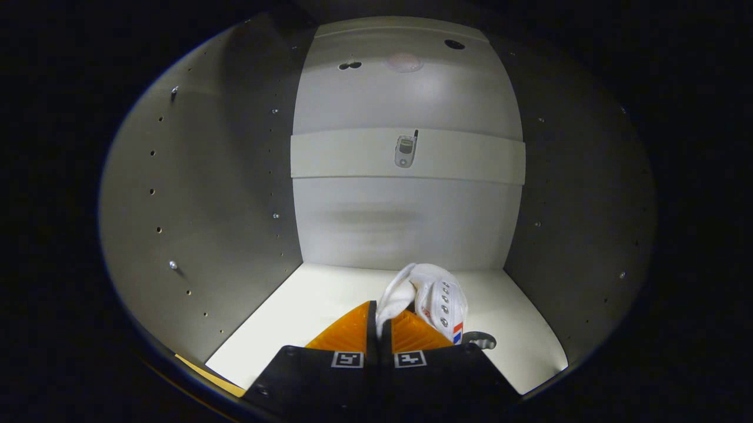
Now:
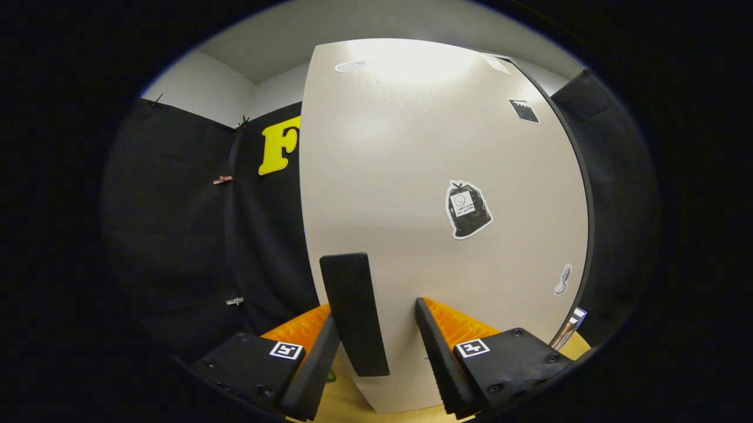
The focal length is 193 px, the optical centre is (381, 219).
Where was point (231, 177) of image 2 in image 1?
out of view
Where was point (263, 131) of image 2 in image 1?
out of view
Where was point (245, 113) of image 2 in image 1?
out of view
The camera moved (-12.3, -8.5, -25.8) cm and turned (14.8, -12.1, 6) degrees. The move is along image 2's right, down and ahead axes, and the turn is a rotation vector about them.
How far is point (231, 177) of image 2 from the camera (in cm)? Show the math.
Match in image 1: out of view, so can't triangulate
Depth ≈ 70.8 cm
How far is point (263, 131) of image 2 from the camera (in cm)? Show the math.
Match in image 1: out of view, so can't triangulate
Depth ≈ 73.4 cm
